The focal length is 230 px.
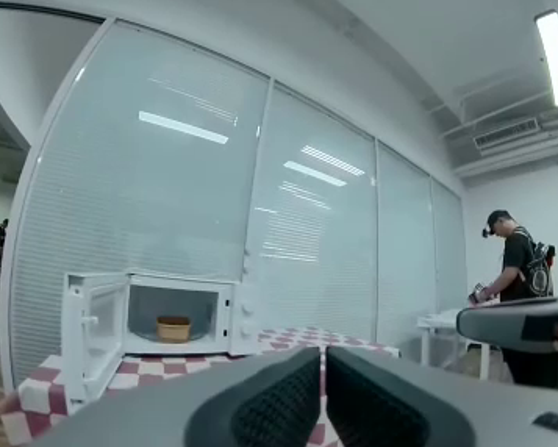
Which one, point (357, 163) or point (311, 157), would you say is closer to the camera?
point (311, 157)

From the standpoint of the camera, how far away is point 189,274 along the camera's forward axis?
3.594ft

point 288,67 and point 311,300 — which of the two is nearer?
point 311,300

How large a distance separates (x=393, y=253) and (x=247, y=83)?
1.731 metres

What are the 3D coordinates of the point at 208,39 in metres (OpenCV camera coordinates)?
(-0.484, -1.165, 1.307)

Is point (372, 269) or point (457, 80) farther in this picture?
point (457, 80)

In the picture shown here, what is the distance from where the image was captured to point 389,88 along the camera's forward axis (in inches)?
91.65

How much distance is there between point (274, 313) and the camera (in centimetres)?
126.2

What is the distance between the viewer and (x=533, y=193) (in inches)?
89.46

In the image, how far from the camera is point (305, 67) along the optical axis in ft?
5.538

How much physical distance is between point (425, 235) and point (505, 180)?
2.134 metres

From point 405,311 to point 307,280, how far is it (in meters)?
1.154

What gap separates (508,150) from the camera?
2348 millimetres

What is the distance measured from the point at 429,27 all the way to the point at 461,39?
0.396m

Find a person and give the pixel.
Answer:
(516,268)

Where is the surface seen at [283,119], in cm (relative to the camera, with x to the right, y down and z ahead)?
(1.8, -69.3, 151.5)

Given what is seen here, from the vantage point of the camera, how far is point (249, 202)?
1.302 metres

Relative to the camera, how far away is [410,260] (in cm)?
200.1

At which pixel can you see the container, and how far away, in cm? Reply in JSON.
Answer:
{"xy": [177, 327], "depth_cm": 72.3}
